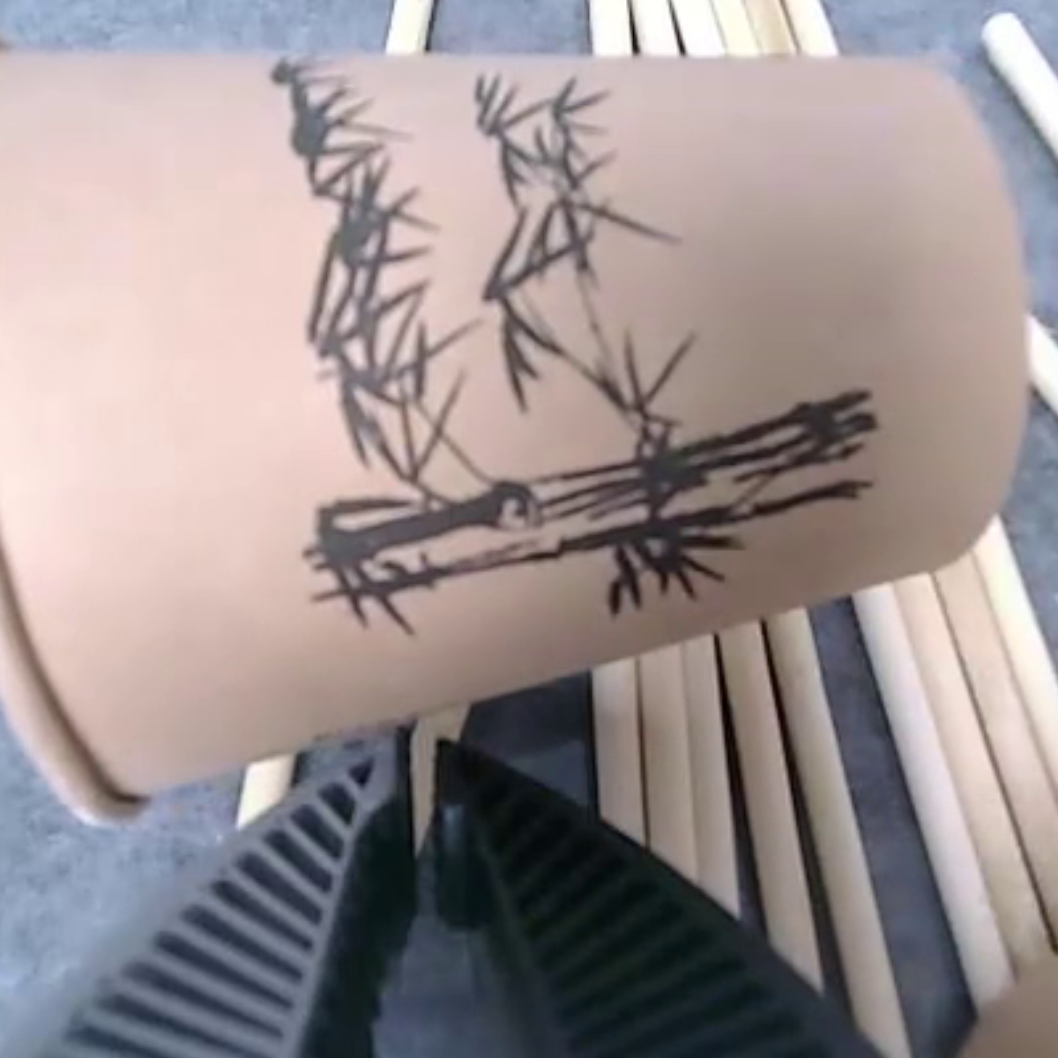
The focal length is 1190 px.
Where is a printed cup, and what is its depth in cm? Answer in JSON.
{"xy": [458, 387], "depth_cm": 8.2}
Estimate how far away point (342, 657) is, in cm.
8.8
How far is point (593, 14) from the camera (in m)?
0.178
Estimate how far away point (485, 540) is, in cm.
8.5
